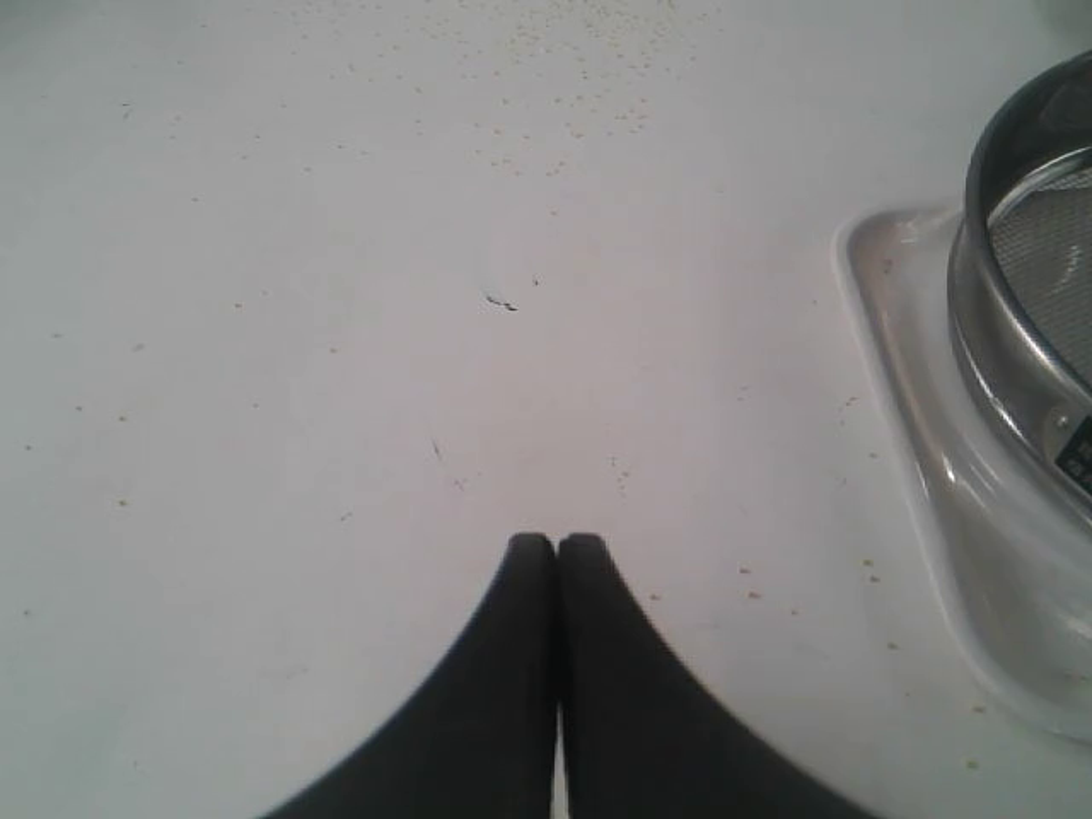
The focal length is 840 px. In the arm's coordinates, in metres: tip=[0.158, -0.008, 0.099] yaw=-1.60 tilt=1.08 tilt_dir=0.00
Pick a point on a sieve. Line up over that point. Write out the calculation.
Sieve: pixel (1021, 251)
Where the gripper would land: (572, 804)
Offset right in the image ≈ 0.160 m
Offset up in the image ≈ 0.171 m
Image right, in the arm's axes = (cos(yaw), sin(yaw)) = (cos(-1.60), sin(-1.60)) = (-0.029, -1.000)
Image up, in the arm's axes = (-sin(yaw), cos(yaw)) = (1.000, -0.029)
Move = offset right × image right + offset up × image up = 0.160 × (-0.029, -1.000) + 0.171 × (1.000, -0.029) = (0.166, -0.165) m
Goal = tip + move = (0.158, -0.008) + (0.166, -0.165) = (0.324, -0.173) m
Distance to move = √(0.166² + (-0.165)²) = 0.234 m
Lined up already (within 0.02 m)? 0.234 ≥ 0.02, so no
